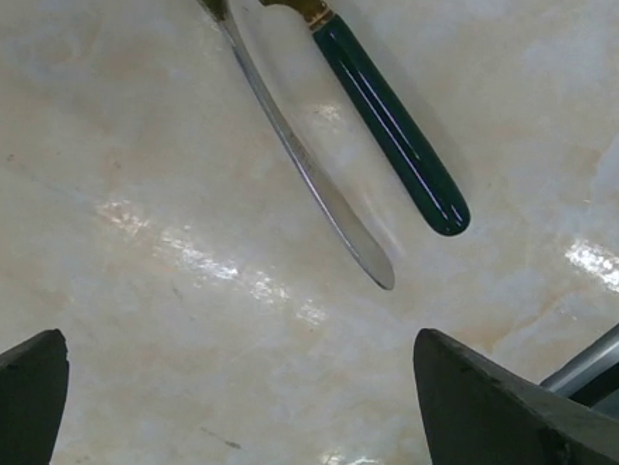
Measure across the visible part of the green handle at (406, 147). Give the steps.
Real size ≈ 7.9 cm
Edge pixels: (328, 21), (459, 233)
Size in the image = sqrt((459 - 328)^2 + (233 - 21)^2) = 249 px
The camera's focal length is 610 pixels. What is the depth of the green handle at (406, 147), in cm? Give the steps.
Distance = focal length * real size / size in the image = 610 * 7.9 / 249 = 19.4 cm
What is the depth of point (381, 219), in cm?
21.2
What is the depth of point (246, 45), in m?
0.181
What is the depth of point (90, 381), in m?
0.269
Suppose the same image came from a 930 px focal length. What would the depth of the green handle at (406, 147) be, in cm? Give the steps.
Distance = focal length * real size / size in the image = 930 * 7.9 / 249 = 29.5 cm
